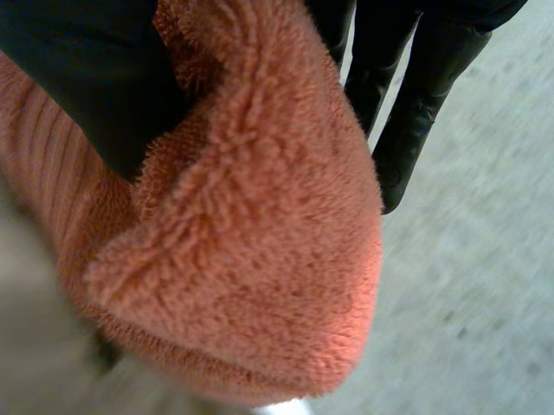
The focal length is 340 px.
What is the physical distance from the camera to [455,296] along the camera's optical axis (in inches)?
16.62

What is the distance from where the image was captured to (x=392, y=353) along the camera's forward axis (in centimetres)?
42.5

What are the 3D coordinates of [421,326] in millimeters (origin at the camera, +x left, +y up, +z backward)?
(-185, -152, -423)

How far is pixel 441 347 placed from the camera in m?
0.417

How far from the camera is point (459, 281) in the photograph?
423 mm

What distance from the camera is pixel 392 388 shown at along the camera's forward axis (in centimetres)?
42.0

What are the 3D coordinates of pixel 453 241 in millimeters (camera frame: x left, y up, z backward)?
(-227, -47, -430)

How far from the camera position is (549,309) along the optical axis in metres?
0.398

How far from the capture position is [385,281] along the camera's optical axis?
17.48 inches

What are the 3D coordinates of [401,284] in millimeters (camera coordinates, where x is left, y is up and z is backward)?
(-162, -102, -433)

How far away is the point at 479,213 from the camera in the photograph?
0.429 metres

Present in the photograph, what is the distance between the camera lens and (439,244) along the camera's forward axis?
43.2 centimetres
